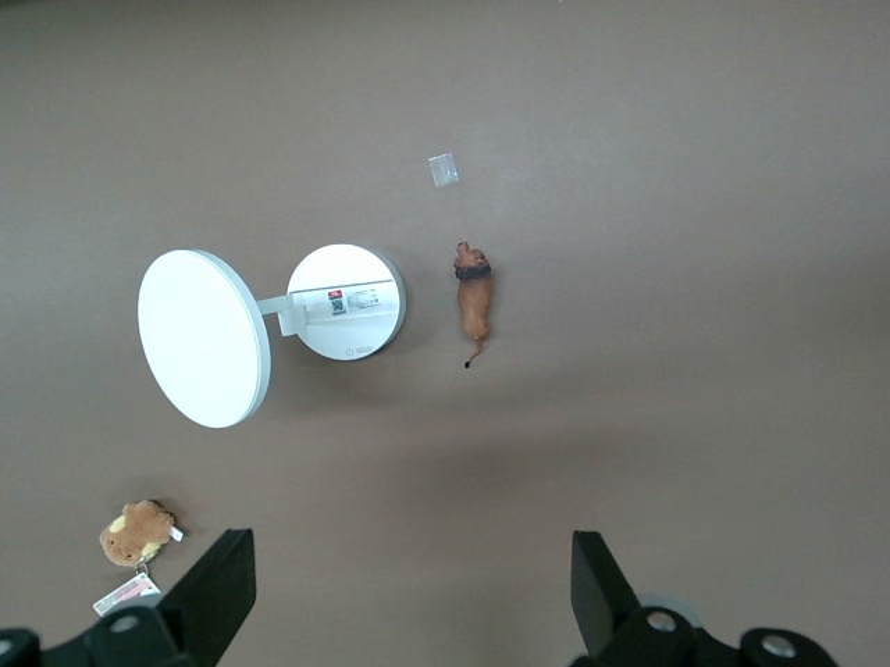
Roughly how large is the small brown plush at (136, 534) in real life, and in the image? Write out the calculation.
True span ≈ 7.8 cm
Endpoints: (113, 562), (159, 508)
Span in pixels = √((159 - 113)² + (562 - 508)²) = 71 px
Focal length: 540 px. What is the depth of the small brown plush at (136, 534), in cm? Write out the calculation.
Depth = focal length × true span / span in pixels = 540 × 7.8 / 71 = 59.3 cm
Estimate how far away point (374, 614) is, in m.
0.621
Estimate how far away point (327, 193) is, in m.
0.561
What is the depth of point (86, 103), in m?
0.575
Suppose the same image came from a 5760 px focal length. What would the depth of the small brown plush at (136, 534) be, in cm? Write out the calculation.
Depth = focal length × true span / span in pixels = 5760 × 7.8 / 71 = 632.8 cm
